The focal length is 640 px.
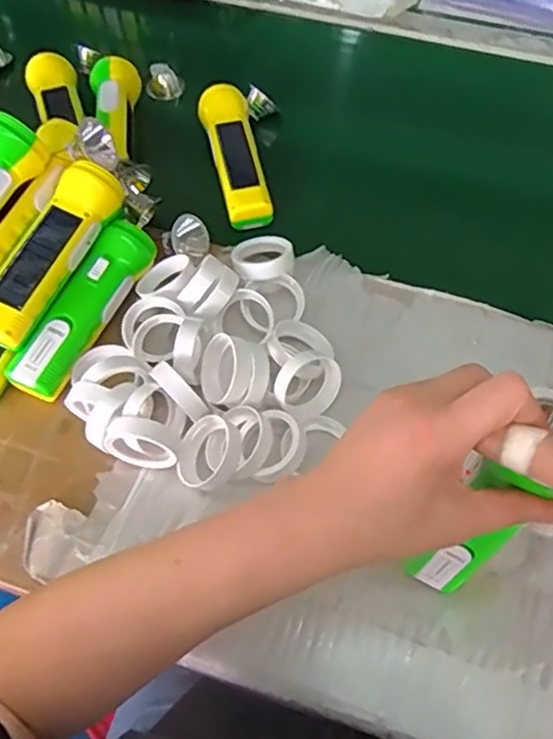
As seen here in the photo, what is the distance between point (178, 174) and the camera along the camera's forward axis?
0.748 m

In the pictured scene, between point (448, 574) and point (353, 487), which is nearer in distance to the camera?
point (353, 487)

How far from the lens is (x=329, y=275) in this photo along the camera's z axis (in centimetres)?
56.6

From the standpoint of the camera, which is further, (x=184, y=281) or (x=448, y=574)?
(x=184, y=281)

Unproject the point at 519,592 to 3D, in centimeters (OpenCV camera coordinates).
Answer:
(16.6, 15.2, 42.0)

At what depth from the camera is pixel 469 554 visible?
0.384 metres

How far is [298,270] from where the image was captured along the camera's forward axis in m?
0.573

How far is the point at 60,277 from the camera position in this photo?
50.9 centimetres

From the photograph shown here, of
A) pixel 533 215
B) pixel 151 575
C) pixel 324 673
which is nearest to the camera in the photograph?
pixel 151 575

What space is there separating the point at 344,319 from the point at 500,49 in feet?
1.341

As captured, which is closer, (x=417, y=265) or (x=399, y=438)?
(x=399, y=438)

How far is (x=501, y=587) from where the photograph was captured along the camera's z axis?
424 millimetres

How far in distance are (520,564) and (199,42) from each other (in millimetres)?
736

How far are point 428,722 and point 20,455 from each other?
341mm

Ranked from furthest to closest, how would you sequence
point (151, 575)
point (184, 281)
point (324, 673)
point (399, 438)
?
point (184, 281) → point (324, 673) → point (151, 575) → point (399, 438)

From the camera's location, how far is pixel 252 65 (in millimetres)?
833

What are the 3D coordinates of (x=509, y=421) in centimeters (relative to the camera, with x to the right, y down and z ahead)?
(10.7, 2.4, 28.5)

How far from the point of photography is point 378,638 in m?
0.409

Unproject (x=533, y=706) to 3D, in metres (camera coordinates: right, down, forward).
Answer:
(0.160, 0.210, 0.382)

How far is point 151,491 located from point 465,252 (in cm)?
58.2

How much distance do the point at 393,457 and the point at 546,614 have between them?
0.212 m

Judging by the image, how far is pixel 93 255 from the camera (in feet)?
1.758

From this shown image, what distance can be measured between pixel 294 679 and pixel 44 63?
0.621 metres
